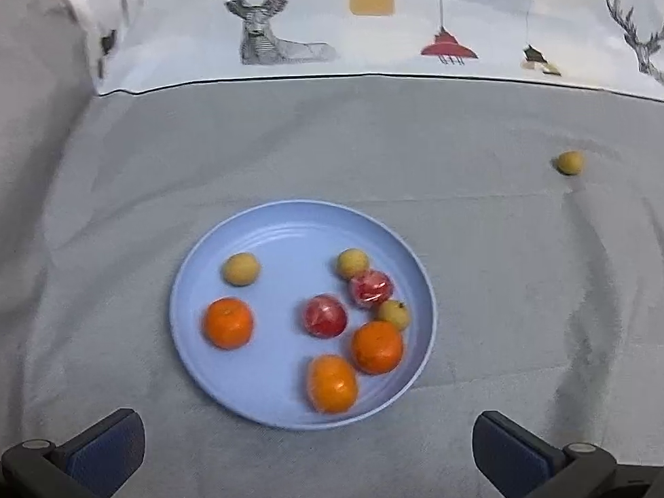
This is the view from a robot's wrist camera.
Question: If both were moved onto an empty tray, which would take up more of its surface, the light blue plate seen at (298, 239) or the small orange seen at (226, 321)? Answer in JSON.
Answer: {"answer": "the light blue plate"}

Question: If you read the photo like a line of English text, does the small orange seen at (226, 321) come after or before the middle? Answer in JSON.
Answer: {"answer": "before"}

